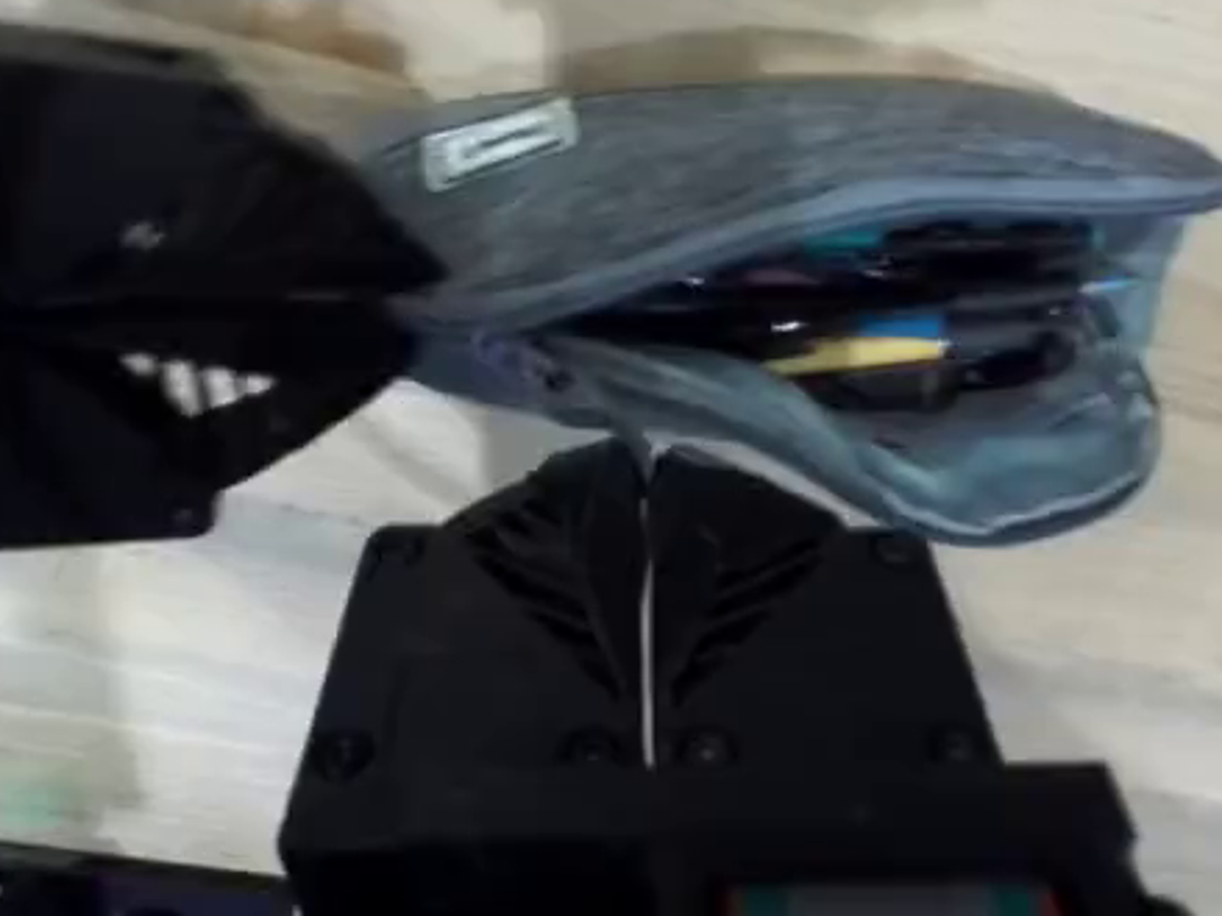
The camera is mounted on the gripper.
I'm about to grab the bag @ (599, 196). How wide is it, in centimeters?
8.9
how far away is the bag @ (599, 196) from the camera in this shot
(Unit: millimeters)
228
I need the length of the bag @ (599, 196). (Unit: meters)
0.213
